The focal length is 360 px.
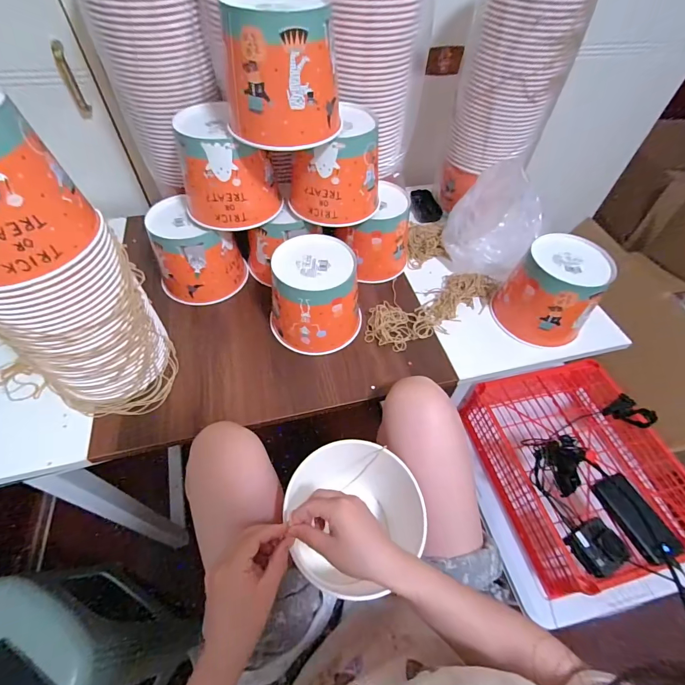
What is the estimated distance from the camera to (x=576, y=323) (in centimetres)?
60.1

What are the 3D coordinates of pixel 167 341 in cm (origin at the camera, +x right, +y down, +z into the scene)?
(-29.3, -0.2, 60.3)

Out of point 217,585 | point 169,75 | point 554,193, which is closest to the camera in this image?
point 217,585

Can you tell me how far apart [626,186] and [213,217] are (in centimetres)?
158.4

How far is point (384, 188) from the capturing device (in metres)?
0.700

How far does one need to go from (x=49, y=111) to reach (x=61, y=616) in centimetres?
102.9

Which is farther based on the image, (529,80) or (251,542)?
(529,80)

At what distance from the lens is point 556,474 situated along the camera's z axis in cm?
78.0

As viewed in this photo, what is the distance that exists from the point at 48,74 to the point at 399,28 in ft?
2.483

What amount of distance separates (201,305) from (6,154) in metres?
0.367

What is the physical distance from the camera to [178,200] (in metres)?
0.637

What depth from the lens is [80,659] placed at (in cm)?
62.3

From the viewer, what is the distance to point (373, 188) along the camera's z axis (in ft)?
1.969

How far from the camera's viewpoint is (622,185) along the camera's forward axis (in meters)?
1.413

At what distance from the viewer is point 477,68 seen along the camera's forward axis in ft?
2.071

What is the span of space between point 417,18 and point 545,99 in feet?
0.866

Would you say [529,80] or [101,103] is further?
[101,103]

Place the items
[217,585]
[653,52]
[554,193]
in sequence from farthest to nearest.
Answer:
[554,193], [653,52], [217,585]

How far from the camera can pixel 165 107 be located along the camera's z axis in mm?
563

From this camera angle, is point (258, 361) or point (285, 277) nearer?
point (285, 277)

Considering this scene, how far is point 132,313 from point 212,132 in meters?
0.292

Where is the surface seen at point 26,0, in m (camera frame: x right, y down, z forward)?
(-0.619, -0.669, 0.705)

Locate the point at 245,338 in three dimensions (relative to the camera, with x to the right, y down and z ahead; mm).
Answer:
(-170, -6, 629)
